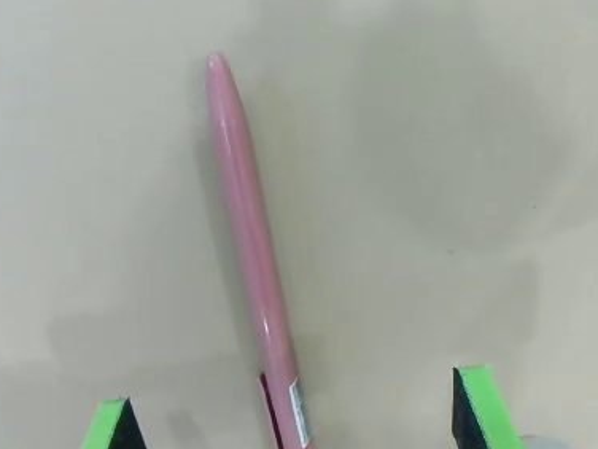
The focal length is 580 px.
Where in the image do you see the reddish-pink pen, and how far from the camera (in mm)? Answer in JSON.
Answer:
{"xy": [253, 253], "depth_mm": 163}

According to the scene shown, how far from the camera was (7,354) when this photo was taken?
17.5 centimetres

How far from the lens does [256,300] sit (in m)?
0.168

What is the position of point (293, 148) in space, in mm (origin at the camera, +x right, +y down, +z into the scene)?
(-1, -21, 157)

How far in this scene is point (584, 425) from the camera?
0.193 meters

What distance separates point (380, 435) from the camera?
189mm

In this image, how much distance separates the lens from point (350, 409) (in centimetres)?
18.6

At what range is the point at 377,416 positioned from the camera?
0.187 m

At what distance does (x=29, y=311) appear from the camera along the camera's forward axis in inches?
6.70

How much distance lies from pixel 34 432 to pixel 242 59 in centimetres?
14.9

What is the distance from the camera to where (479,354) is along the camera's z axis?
0.591 feet

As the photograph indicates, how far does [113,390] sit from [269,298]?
64 mm

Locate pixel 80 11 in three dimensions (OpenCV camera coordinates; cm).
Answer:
(-5.9, -5.8, 14.3)

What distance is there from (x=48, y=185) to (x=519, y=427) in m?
0.179

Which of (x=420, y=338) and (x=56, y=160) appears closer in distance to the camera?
(x=56, y=160)

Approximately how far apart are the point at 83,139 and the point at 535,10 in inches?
5.22

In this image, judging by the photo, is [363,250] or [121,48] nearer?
[121,48]
